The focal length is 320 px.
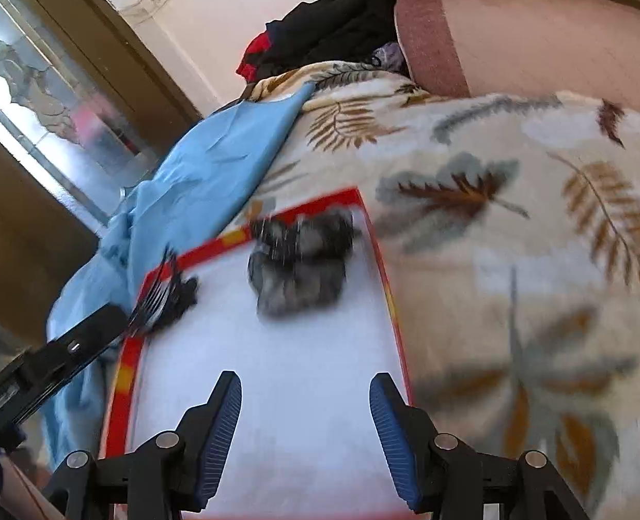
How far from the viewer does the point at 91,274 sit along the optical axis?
0.384 meters

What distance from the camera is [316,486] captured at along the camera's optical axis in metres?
0.155

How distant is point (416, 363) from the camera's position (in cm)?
18.8

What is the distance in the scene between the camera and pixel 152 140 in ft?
3.123

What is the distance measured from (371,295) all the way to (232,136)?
0.462 metres

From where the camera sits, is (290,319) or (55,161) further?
(55,161)

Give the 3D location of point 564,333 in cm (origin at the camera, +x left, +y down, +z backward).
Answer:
(-15.6, 4.1, -15.3)

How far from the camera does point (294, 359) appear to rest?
0.722 feet

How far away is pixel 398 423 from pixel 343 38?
2.158 feet

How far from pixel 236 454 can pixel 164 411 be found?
9.4 cm

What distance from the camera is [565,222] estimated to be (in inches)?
7.80

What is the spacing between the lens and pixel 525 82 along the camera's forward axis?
34.3cm

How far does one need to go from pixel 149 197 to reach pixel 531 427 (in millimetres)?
604

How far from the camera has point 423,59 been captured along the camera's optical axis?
426mm

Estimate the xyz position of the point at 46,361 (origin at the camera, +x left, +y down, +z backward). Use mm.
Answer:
(119, 40, -94)

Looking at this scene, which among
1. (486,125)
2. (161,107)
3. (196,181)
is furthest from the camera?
(161,107)

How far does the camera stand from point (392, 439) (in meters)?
0.083

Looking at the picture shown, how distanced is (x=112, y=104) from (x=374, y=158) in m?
0.962

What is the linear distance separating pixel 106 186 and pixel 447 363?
106.6 centimetres

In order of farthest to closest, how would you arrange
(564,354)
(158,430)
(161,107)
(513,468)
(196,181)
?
(161,107)
(196,181)
(158,430)
(564,354)
(513,468)

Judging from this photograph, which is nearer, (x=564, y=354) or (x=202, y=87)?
(x=564, y=354)

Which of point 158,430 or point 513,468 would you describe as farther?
point 158,430

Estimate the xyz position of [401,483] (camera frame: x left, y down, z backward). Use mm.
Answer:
(-23, 59, -68)
